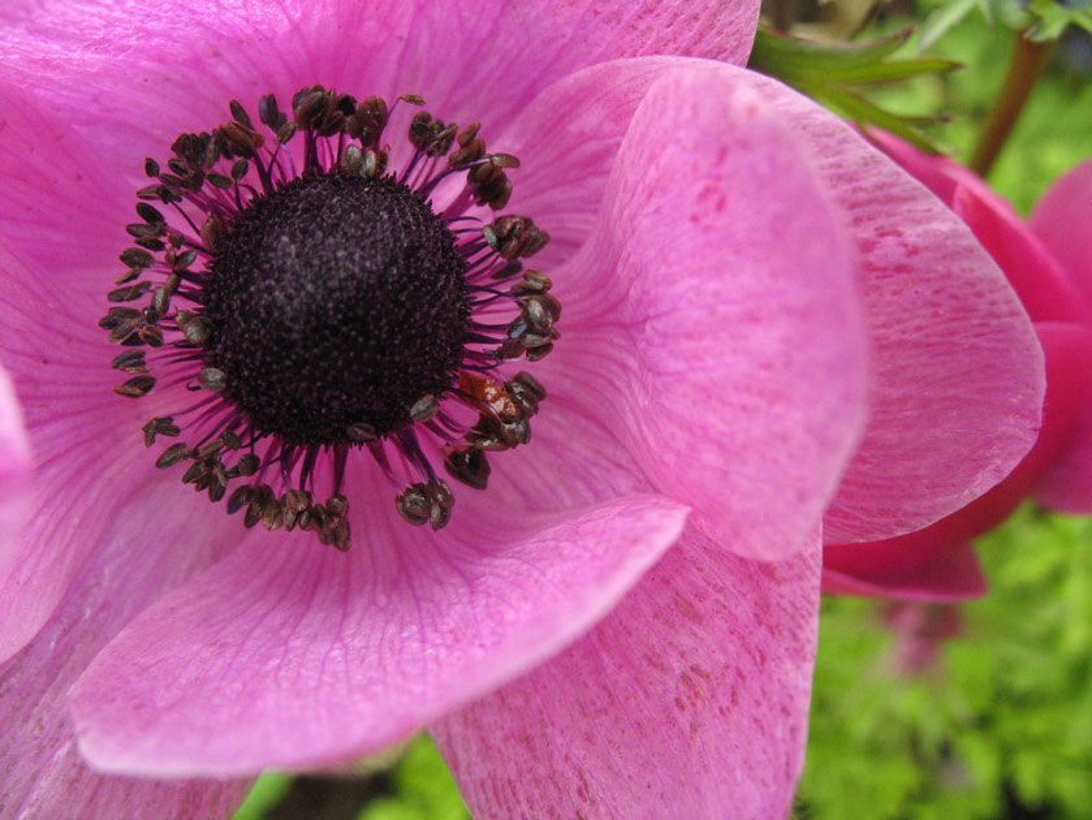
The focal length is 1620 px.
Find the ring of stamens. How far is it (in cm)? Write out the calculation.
Position in the image: (197, 324)
Endpoints: (138, 211), (529, 422)
Size in the image = sqrt((529 - 138)**2 + (422 - 211)**2) = 444 px
Physical size ~ 2.7 cm
Distance = focal length * physical size / size in the image = 1620 * 2.7 / 444 = 9.9 cm
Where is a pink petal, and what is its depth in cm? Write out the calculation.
Position in the image: (353, 642)
Endpoints: (77, 725), (676, 538)
Size in the image = sqrt((676 - 77)**2 + (725 - 538)**2) = 628 px
Physical size ~ 3.3 cm
Distance = focal length * physical size / size in the image = 1620 * 3.3 / 628 = 8.5 cm
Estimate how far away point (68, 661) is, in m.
0.095
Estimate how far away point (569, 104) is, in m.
0.096
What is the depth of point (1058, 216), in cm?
11.1
